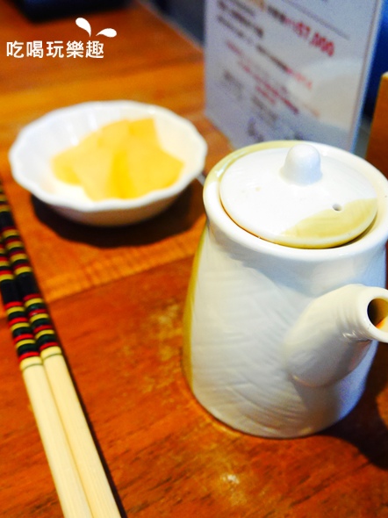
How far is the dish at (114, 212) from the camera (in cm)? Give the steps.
Edges: (7, 159), (206, 159)
Physical size ≈ 9.6 cm
Apparent size = 206 - 7 = 199 px
Focal length ≈ 560 px
Depth = focal length · physical size / apparent size = 560 · 9.6 / 199 = 27.0 cm
